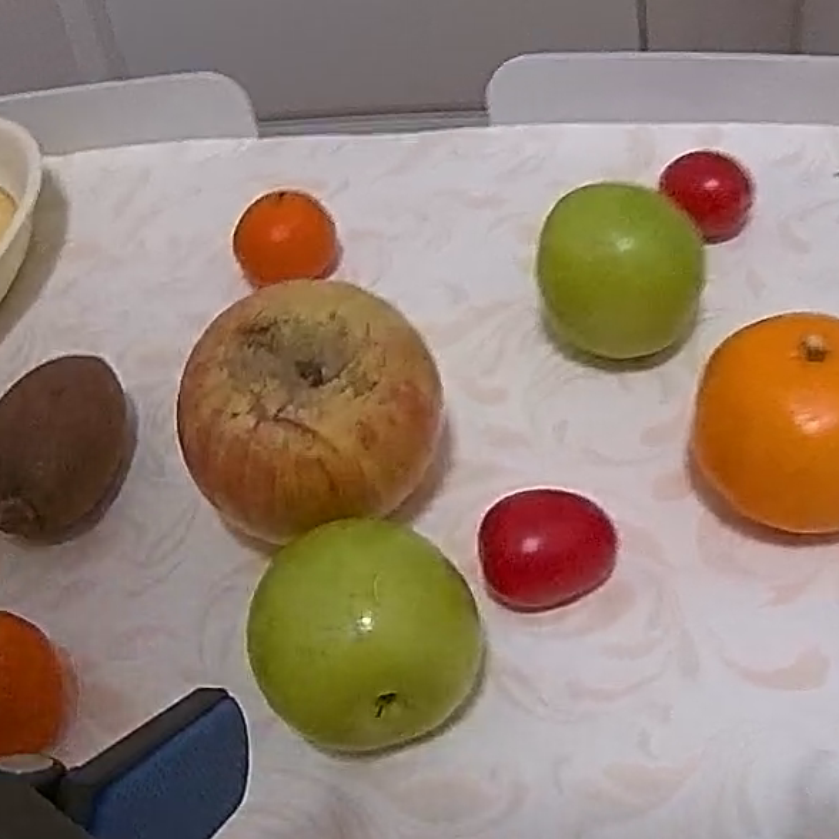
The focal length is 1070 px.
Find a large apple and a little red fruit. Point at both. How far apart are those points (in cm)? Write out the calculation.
Large apple: pixel (313, 393), depth ≈ 26.0 cm
Little red fruit: pixel (542, 541), depth ≈ 26.7 cm
Difference in the image plane ≈ 6.8 cm
Depth difference = 26.7 − 26.0 = 0.7 cm
Straight-line distance = √(difference in the image plane² + depth difference²) = √(6.8² + 0.7²) = 6.8 cm
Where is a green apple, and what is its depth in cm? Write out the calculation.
Position in the image: (360, 625)
Edge pixels: (331, 522), (394, 744)
Size in pixels = √((394 − 331)² + (744 − 522)²) = 231 px
Actual size ≈ 5.4 cm
Depth = focal length × actual size ÷ size in pixels = 1070 × 5.4 ÷ 231 = 25.0 cm
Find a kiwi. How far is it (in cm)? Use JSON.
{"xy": [52, 457], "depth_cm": 29.0}
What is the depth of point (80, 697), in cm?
27.0
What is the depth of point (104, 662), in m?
0.277
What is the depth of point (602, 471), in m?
0.308
